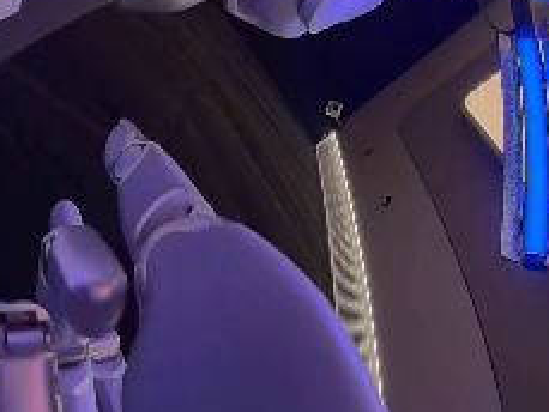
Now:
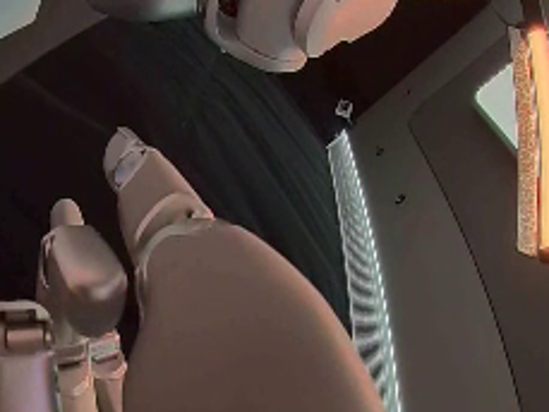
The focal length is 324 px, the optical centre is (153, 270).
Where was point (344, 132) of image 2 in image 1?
[332, 132]
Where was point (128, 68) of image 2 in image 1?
[116, 61]
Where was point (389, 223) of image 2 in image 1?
[376, 225]
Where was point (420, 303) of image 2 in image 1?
[405, 304]
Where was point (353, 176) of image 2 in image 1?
[341, 176]
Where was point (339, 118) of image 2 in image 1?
[328, 118]
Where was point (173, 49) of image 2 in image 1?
[163, 43]
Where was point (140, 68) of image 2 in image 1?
[129, 62]
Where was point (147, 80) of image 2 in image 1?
[136, 74]
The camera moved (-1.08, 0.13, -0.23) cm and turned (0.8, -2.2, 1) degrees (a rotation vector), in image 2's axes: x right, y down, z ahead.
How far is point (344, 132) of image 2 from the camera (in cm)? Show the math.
In image 1: (332, 132)
Lens distortion: too large to triangulate
Depth: about 245.4 cm
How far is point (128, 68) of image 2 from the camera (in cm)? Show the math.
In image 1: (116, 61)
Lens distortion: too large to triangulate
Depth: about 111.5 cm
